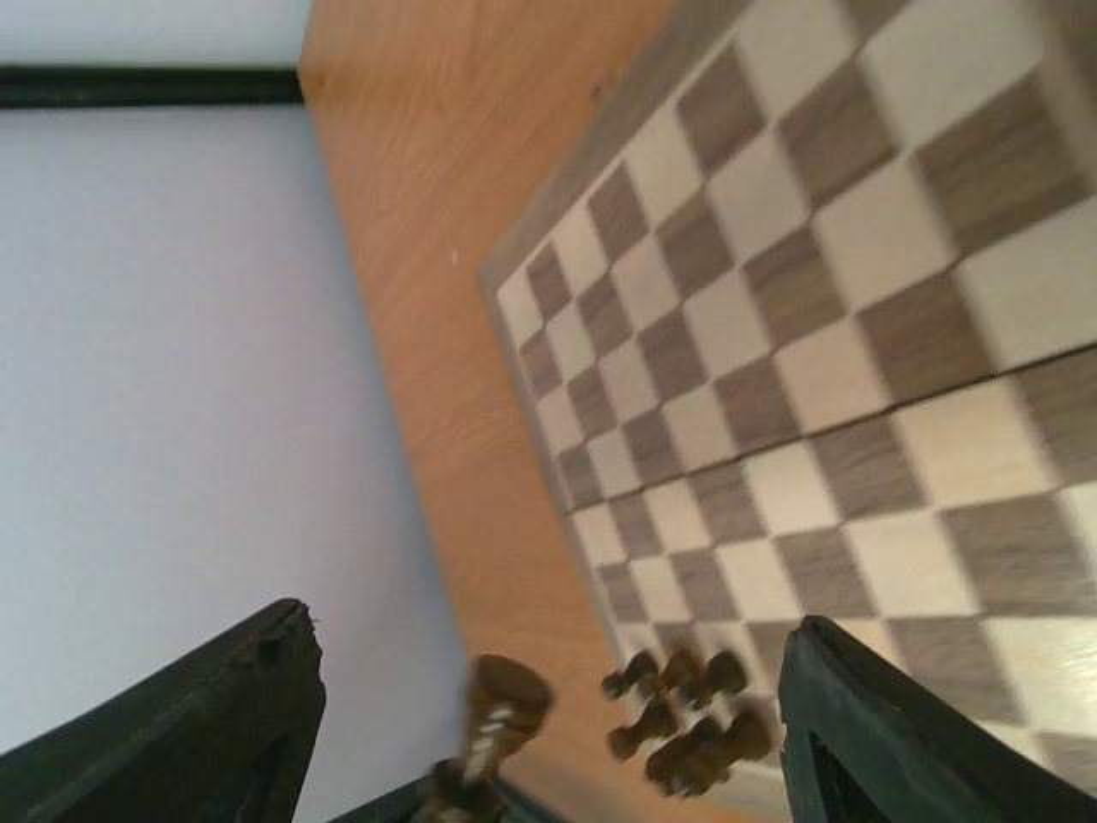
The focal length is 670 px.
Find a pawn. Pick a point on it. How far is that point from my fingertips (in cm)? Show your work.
Where the fingertips would meet: at (558, 637), depth: about 9.6 cm
Pawn: at (641, 669), depth: about 30.4 cm
Ahead = object depth - fingertip depth = 30.4 - 9.6 = 20.8 cm
Right of the fingertips: about 4.1 cm
Down from the fingertips: about 8.6 cm
Distance = sqrt(ahead^2 + right^2 + down^2) = sqrt(20.8^2 + 4.1^2 + 8.6^2) = 22.9 cm
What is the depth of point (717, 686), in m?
0.256
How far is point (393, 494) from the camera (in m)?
0.676
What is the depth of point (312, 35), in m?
0.586
